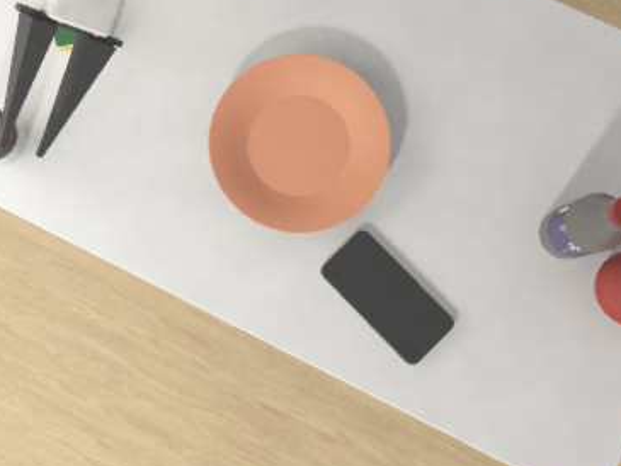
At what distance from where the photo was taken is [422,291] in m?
1.210

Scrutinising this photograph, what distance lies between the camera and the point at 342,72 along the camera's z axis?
3.992 feet

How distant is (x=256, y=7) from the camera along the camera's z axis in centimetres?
124.5

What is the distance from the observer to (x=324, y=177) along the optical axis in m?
1.224

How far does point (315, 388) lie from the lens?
1.889 meters

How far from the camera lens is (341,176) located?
122.4cm

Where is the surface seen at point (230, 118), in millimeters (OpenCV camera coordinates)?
(-94, -136, 1216)

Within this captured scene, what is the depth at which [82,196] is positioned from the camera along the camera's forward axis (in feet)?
4.002

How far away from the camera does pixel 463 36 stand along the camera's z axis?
124.7 centimetres

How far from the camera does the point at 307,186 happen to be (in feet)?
4.010
